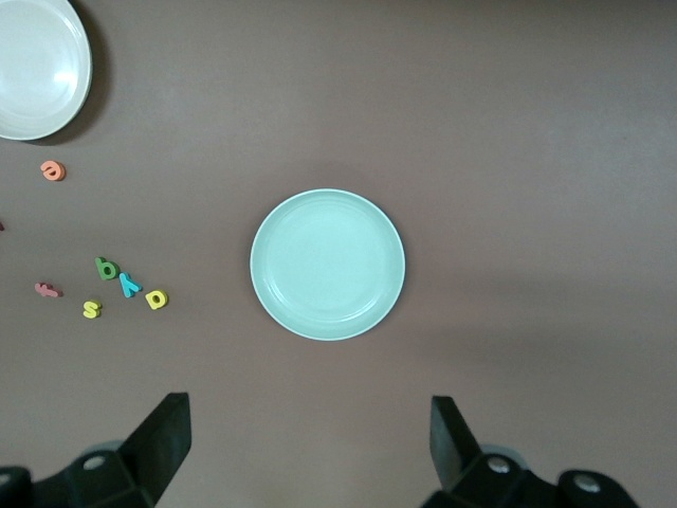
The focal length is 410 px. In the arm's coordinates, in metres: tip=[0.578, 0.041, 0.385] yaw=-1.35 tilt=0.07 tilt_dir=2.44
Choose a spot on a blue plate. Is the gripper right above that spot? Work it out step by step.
Blue plate: pixel (328, 253)
Going straight down, the gripper lands at: (346, 254)
Offset right in the image ≈ -0.024 m
Offset up in the image ≈ 0.001 m
Image right, in the arm's axes = (cos(yaw), sin(yaw)) = (cos(-1.35), sin(-1.35)) = (0.219, -0.976)
Image up, in the arm's axes = (-sin(yaw), cos(yaw)) = (0.976, 0.219)
Move = offset right × image right + offset up × image up = -0.024 × (0.219, -0.976) + 0.001 × (0.976, 0.219) = (-0.004, 0.024) m
New position = tip + move = (0.578, 0.041) + (-0.004, 0.024) = (0.574, 0.065) m
Distance to move = √((-0.004)² + 0.024²) = 0.024 m
Lined up (within 0.02 m)? 0.024 ≥ 0.02, so no
